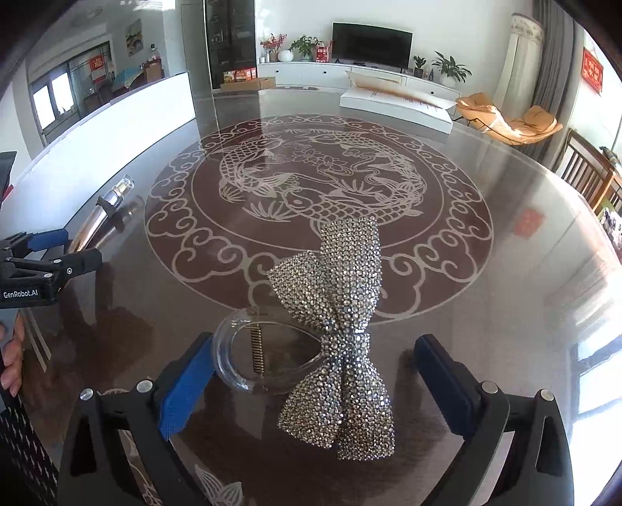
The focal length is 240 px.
Query: Estimate how far the spot at <142, 152> lies from the spot at <518, 240> in the physical scene. [cm]
Result: 51.6
Query: How much more distant from the viewpoint is the spot at <518, 240> than the spot at <352, 396> in cm?
Result: 9.9
Query: Is it the rhinestone bow hair clip at <342, 343> or the spot at <421, 149> that's farther from the camera?
Result: spot at <421, 149>
Query: Do you think the spot at <383, 116> or the spot at <142, 152> is closer to the camera?
Result: spot at <142, 152>
Query: Where along the depth axis is the spot at <476, 125>, counting from the camera in cm?
Result: 130.0
Query: For this image, determine the depth of the spot at <220, 462>. [cm]
Result: 7.8
